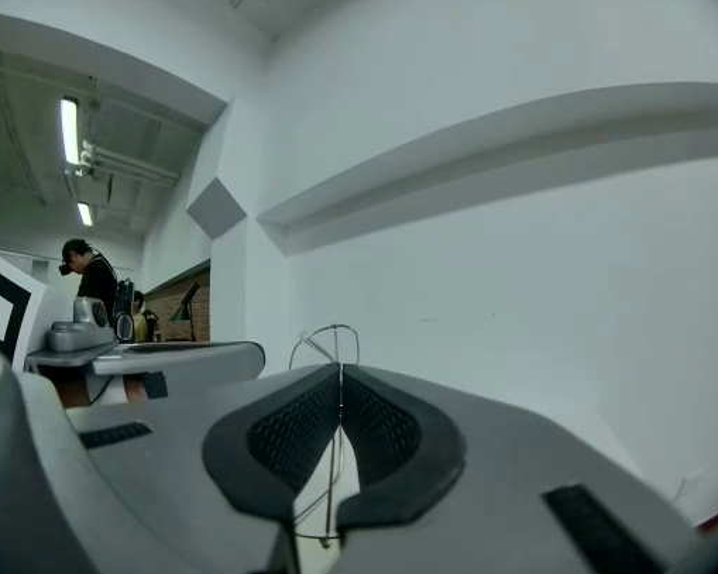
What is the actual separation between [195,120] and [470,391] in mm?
3156

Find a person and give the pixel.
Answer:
(90,278)

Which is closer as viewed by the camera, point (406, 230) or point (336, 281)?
point (406, 230)

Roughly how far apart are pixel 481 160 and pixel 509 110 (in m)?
0.169

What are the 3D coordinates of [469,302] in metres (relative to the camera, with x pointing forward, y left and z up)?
(0.520, -0.283, -0.044)

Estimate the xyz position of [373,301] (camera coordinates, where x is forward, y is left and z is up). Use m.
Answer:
(0.667, -0.044, -0.045)

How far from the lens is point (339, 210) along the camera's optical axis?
2.452 ft

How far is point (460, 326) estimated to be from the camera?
529 millimetres

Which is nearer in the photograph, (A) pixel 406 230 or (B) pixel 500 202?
(B) pixel 500 202

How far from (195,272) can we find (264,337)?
123.1 centimetres

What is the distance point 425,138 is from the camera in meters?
0.432

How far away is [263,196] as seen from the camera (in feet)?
2.478

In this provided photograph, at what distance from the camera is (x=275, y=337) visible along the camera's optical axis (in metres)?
0.811

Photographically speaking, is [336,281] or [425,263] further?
[336,281]

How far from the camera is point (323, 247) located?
78.1 cm

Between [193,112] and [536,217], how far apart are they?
62.41 inches

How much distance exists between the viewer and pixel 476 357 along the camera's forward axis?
0.506 meters

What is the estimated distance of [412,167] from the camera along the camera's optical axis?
21.71 inches
